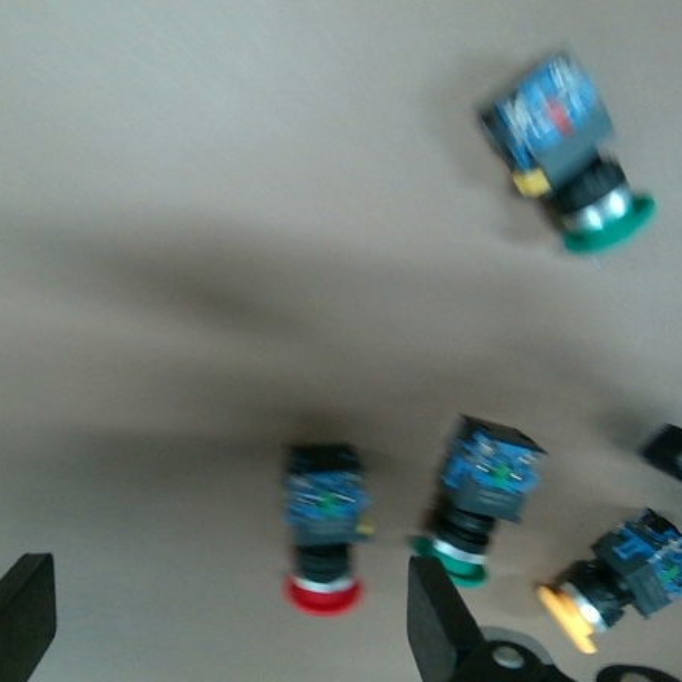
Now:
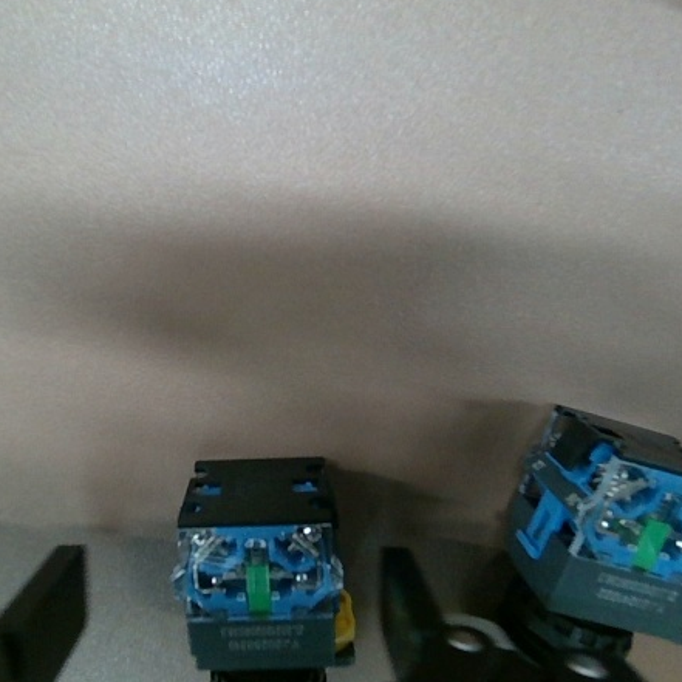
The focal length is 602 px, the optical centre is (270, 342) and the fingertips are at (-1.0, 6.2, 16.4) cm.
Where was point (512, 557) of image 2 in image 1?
[440, 485]
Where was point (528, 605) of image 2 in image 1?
[447, 507]
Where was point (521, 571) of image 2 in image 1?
[444, 492]
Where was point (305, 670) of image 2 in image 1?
[343, 547]
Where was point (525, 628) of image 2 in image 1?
[446, 519]
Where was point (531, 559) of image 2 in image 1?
[448, 486]
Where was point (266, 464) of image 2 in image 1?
[325, 446]
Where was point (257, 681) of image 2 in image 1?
[321, 552]
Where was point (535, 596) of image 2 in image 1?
[451, 502]
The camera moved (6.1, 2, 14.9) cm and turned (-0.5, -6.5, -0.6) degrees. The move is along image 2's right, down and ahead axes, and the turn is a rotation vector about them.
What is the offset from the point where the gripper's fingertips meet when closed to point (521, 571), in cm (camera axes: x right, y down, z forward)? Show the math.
Same point in image 1: (444, 492)
Lens distortion: small
Corrected for the turn = (444, 492) rotated by (0.5, 6.5, 0.6) degrees = (519, 495)
Disparity in y = 495 - 571 = -76 px
Pixels from centre = 495 - 342 = 153 px
Depth = (focal length * move down - pixels from centre * move ahead) / disparity = (602 * 2 - 153 * 14.9) / (-76) = (1204 - 2279.7) / (-76) = -1075.7 / (-76) = 14.2 cm
Right of the camera = (x - centre x) * depth / focal length = (521 - 270) * 14.2 / 602 = 5.9 cm
Down from the camera = (y - centre y) * depth / focal length = (571 - 342) * 14.2 / 602 = 5.4 cm
Offset = (right, down, depth) - fingertips = (5.9, 5.4, 14.2) - (-1.0, 6.2, 16.4) = (6.9, -0.8, -2.2) cm
Is that point where the fingertips would close? no
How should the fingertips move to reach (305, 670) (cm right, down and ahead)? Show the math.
Same point in image 1: (343, 547)
Lens distortion: small
Corrected for the turn = (343, 547) rotated by (0.5, 6.5, 0.6) degrees = (411, 546)
Disparity in y = 546 - 670 = -124 px
Pixels from centre = 546 - 342 = 204 px
Depth = (focal length * move down - pixels from centre * move ahead) / disparity = (602 * 2 - 204 * 14.9) / (-124) = (1204 - 3039.6) / (-124) = -1835.6 / (-124) = 14.8 cm
Right of the camera = (x - centre x) * depth / focal length = (305 - 270) * 14.8 / 602 = 0.9 cm
Down from the camera = (y - centre y) * depth / focal length = (670 - 342) * 14.8 / 602 = 8.1 cm
Offset = (right, down, depth) - fingertips = (0.9, 8.1, 14.8) - (-1.0, 6.2, 16.4) = (1.9, 1.9, -1.6) cm
Is that point where the fingertips would close? no
